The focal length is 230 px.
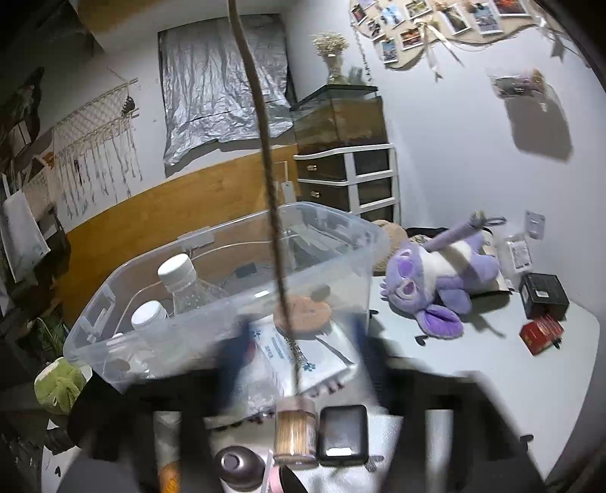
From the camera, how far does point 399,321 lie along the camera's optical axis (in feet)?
1.257

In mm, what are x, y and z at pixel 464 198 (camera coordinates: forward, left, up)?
(480, -426, 161)

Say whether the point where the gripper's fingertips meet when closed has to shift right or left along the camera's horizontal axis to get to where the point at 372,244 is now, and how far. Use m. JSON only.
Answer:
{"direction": "right", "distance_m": 0.067}

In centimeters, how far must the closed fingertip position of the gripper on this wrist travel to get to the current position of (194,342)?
10.4

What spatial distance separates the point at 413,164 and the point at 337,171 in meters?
0.241

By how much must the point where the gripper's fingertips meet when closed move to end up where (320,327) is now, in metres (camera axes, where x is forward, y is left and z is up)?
(0.101, -0.020, -0.035)

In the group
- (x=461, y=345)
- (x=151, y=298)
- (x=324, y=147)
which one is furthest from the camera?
(x=324, y=147)

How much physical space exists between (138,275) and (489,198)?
2.524ft

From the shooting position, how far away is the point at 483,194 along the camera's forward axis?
0.419m

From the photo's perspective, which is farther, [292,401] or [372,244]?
[292,401]

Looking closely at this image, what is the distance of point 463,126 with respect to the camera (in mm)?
393

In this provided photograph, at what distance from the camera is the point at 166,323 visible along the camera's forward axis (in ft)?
0.514

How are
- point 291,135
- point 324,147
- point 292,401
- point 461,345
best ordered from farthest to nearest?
point 291,135, point 324,147, point 461,345, point 292,401

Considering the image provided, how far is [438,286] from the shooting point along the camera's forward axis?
1.149 feet

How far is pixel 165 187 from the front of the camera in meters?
0.899

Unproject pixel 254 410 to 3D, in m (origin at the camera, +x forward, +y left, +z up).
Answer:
(0.267, 0.064, -0.206)

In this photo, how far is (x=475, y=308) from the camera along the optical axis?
0.346m

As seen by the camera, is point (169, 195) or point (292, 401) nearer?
point (292, 401)

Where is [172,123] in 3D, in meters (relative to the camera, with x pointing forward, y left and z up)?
(0.815, 0.595, 0.632)

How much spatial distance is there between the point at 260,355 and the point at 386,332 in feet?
0.805

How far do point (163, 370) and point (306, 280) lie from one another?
0.164m

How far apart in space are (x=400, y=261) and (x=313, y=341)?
9.28 inches

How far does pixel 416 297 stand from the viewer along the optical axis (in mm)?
360

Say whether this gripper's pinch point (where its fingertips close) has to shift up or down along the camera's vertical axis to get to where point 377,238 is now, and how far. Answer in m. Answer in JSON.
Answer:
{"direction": "up", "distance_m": 0.056}

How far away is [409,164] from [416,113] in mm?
166

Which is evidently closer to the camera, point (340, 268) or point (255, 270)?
point (340, 268)

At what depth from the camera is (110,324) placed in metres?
0.241
